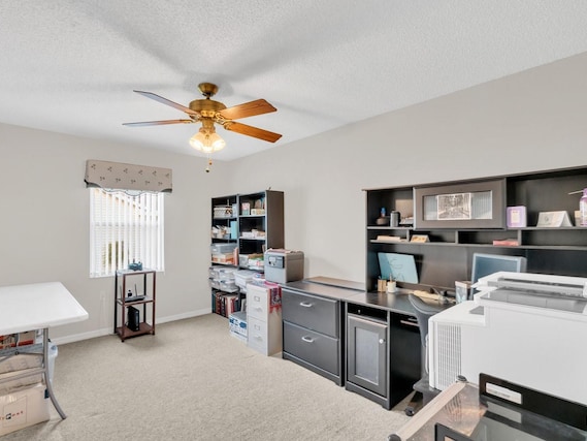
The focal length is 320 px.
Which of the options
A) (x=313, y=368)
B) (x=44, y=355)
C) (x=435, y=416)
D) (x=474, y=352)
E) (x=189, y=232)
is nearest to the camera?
(x=435, y=416)

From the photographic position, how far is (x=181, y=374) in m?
2.92

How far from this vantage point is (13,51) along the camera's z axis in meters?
1.97

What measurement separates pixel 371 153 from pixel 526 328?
94.0 inches

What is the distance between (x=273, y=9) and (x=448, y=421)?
6.34ft

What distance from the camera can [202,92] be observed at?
8.14ft

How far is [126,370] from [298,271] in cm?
197

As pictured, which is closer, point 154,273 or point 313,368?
point 313,368

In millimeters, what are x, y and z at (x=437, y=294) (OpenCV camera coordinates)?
(1156, 595, 2557)

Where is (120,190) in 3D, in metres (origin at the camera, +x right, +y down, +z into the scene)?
(-2.27, -0.39, 4.13)

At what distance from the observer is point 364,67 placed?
225 centimetres

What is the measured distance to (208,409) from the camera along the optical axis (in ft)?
7.81

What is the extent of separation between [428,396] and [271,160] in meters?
3.41

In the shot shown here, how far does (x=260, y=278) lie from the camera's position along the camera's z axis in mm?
3921

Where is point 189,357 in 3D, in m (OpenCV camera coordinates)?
(-1.08, 1.42, 3.27)

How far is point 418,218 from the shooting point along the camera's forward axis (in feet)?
8.47

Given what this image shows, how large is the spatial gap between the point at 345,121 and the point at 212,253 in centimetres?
292

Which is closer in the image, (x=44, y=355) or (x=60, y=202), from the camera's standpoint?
(x=44, y=355)

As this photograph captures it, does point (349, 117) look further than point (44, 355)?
Yes

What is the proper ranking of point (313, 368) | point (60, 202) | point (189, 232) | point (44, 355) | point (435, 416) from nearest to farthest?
point (435, 416) → point (44, 355) → point (313, 368) → point (60, 202) → point (189, 232)

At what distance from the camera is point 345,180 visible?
352 centimetres

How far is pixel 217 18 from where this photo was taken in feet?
5.56

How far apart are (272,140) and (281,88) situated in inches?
17.8
